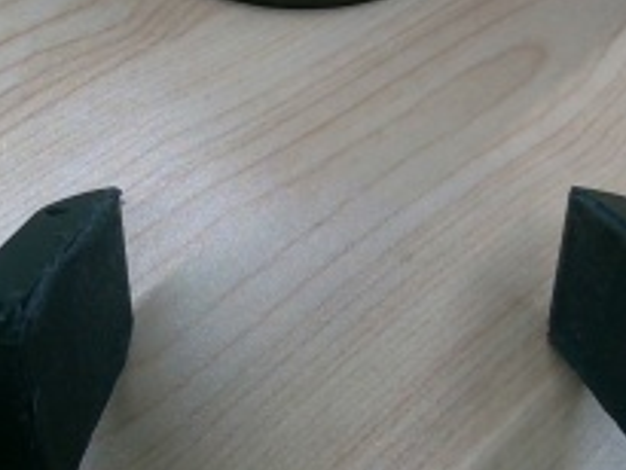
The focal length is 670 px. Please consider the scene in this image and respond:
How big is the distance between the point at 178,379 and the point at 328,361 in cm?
2.3

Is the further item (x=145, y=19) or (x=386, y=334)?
(x=145, y=19)

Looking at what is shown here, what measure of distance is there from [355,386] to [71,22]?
0.090 metres

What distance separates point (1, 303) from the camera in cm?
6.5

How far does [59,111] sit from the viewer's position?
0.396 feet

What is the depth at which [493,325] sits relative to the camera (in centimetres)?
10.6

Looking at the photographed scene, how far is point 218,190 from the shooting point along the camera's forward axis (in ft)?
0.376

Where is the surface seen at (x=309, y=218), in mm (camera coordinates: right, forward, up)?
(-1, 113, 3)

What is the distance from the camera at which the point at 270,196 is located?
0.114 metres

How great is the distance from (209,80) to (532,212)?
6.3 centimetres

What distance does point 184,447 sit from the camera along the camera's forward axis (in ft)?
0.313

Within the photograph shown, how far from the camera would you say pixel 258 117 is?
12.2cm

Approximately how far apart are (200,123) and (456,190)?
4.7cm

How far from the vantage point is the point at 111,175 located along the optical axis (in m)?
0.115

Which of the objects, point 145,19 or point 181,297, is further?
point 145,19

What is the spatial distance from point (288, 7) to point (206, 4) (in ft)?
0.054

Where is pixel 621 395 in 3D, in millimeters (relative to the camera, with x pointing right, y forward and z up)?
(38, 81, -20)

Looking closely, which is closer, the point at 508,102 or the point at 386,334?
the point at 386,334

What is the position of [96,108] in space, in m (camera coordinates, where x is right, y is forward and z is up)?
(-0.040, 0.121, 0.023)

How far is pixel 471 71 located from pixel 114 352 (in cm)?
8.4

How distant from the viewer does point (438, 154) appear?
0.120 metres
